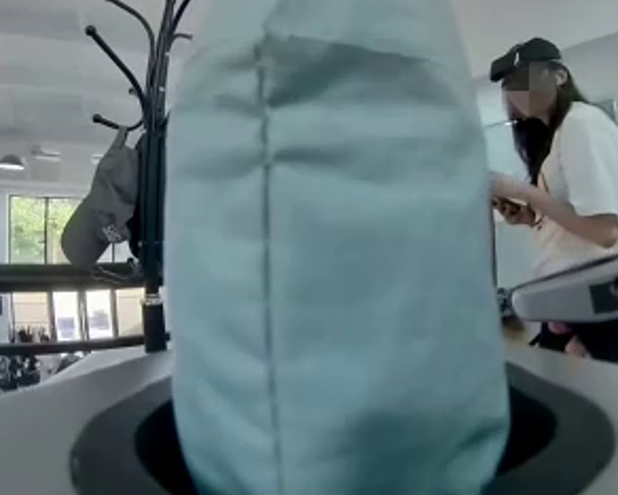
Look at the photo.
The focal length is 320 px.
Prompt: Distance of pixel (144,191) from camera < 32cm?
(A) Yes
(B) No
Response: (B)

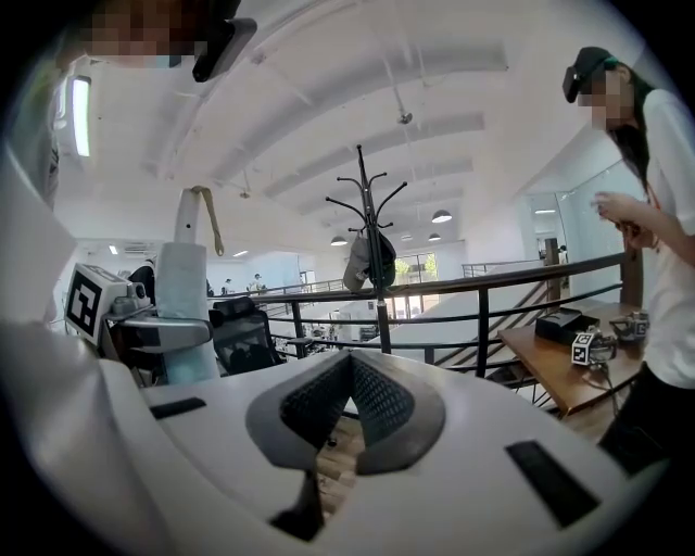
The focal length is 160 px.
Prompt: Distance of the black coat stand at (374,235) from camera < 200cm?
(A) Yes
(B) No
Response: (A)

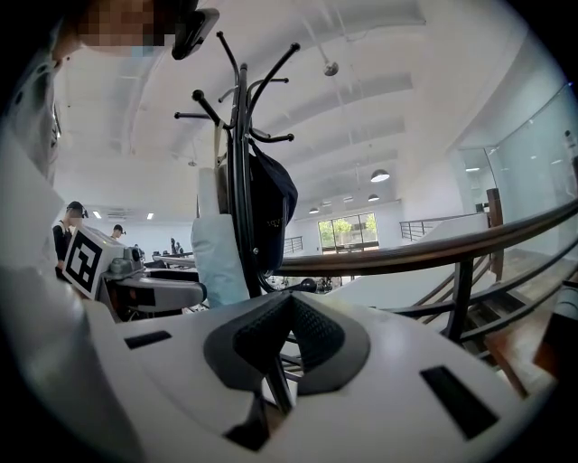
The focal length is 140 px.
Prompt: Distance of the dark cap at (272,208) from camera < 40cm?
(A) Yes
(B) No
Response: (A)

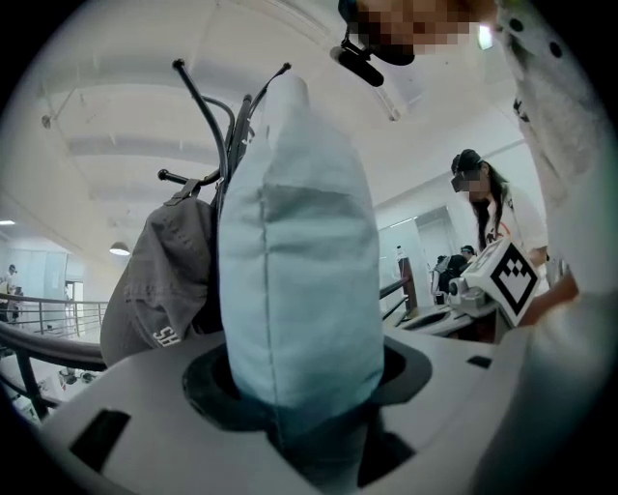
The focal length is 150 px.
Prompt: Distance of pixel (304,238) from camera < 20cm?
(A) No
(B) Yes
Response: (B)

